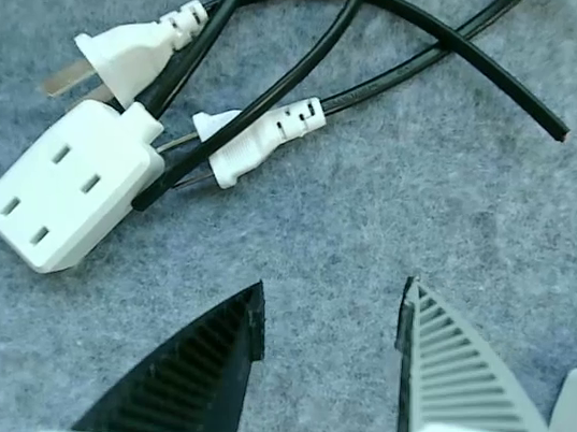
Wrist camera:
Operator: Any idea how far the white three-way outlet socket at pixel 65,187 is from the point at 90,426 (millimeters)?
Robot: 89 mm
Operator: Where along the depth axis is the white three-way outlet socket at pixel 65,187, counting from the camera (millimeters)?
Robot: 150 mm
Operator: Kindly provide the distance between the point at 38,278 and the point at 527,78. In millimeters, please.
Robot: 181 mm
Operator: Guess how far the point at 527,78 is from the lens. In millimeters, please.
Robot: 167 mm
